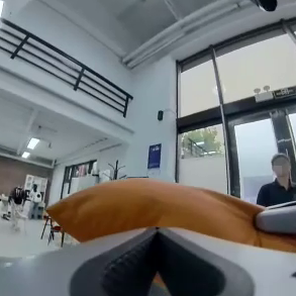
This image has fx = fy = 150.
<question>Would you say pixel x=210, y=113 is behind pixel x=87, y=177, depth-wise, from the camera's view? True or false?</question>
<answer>false</answer>
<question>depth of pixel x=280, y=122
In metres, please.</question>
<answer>~1.75 m</answer>
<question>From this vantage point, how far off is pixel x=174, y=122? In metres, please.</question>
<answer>~2.94 m</answer>
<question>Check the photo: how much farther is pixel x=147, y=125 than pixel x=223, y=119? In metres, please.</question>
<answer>~0.90 m</answer>
